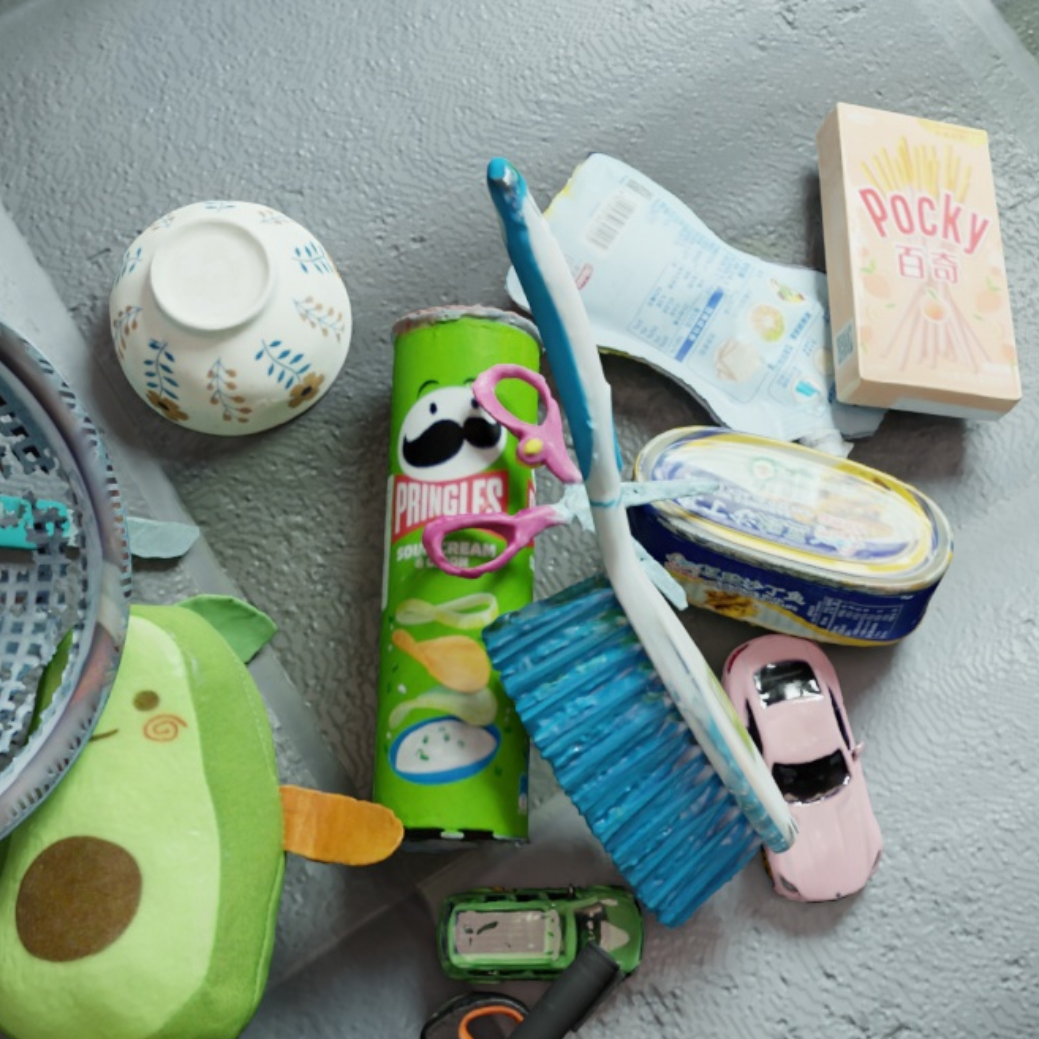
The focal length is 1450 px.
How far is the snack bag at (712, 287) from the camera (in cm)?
70.1
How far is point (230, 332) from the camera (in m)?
0.646
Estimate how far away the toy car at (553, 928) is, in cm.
62.8
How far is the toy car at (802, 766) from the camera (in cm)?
65.3
